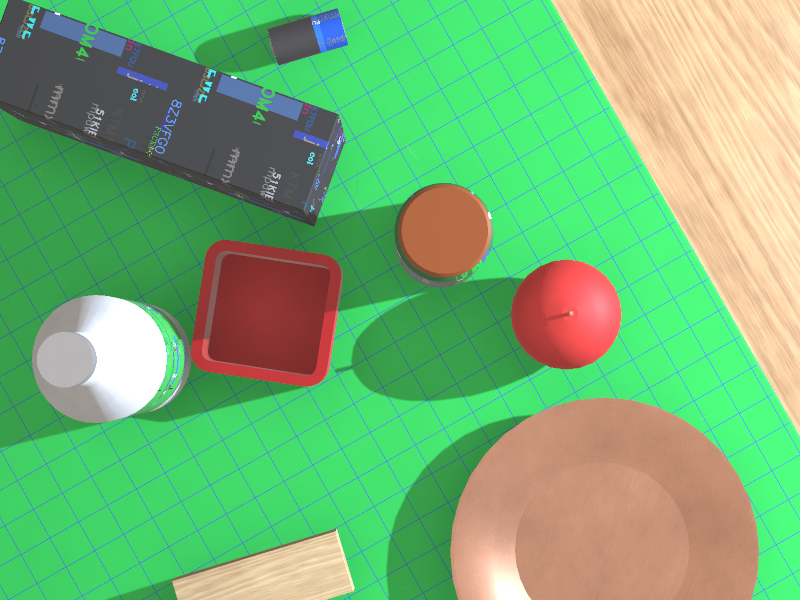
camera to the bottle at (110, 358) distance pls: 118 cm.
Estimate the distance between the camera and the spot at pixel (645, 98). 228 cm.
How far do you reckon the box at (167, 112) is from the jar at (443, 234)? 18 cm.
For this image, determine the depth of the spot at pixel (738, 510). 139 cm.
